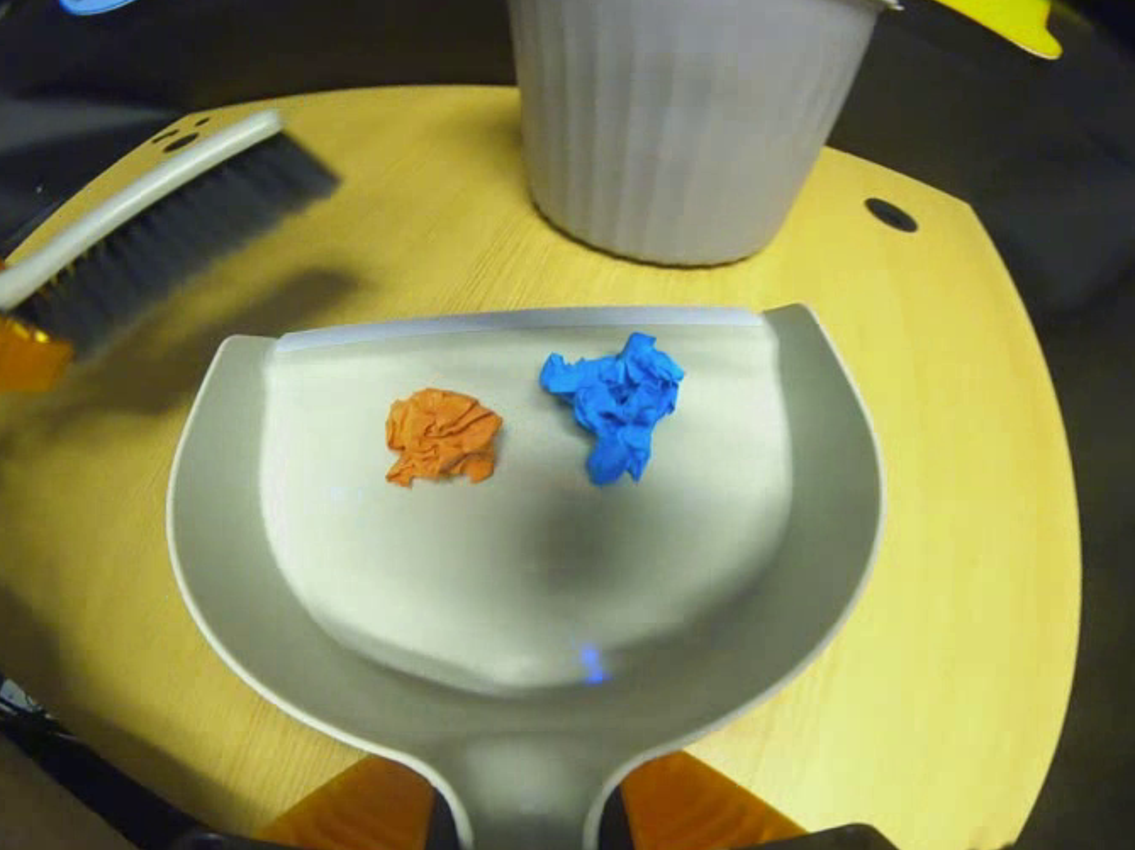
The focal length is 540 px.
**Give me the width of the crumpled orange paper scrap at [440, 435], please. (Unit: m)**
0.040 meters

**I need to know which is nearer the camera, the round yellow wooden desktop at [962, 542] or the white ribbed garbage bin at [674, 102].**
the white ribbed garbage bin

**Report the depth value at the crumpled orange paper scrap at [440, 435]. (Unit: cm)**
17.9 centimeters

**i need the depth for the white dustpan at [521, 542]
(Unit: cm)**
17.1 centimeters

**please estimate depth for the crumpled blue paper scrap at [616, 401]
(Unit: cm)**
17.4 centimeters

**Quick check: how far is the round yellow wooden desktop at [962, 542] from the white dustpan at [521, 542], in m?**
0.197 meters

